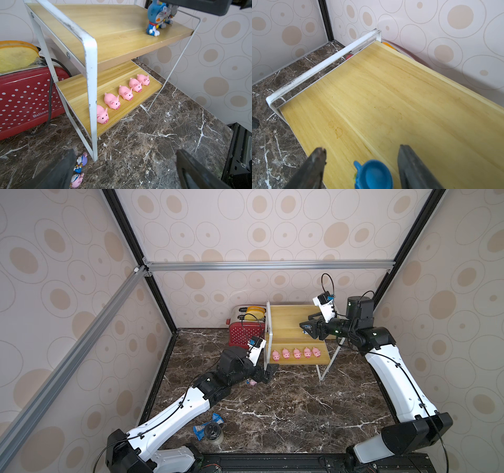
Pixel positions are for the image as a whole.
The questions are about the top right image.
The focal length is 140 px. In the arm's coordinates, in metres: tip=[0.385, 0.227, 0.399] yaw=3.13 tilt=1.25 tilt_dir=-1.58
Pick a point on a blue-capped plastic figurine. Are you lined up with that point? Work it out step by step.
Blue-capped plastic figurine: pixel (374, 179)
Where the gripper would land, going straight down: (363, 156)
Error right in the image ≈ 0.007 m
Error up in the image ≈ -0.013 m
Image right, in the arm's axes = (cos(yaw), sin(yaw)) = (cos(3.13), sin(3.13)) = (-1.000, 0.012)
Image up, in the arm's axes = (-sin(yaw), cos(yaw)) = (-0.012, -1.000)
Move = error right × image right + error up × image up = 0.007 × (-1.000, 0.012) + (-0.013) × (-0.012, -1.000) = (-0.007, 0.013) m
Goal = tip + move = (0.385, 0.227) + (-0.007, 0.013) = (0.378, 0.240) m
Distance to move = √((-0.007)² + 0.013²) = 0.015 m
Lined up (within 0.02 m)? 0.015 < 0.02, so yes
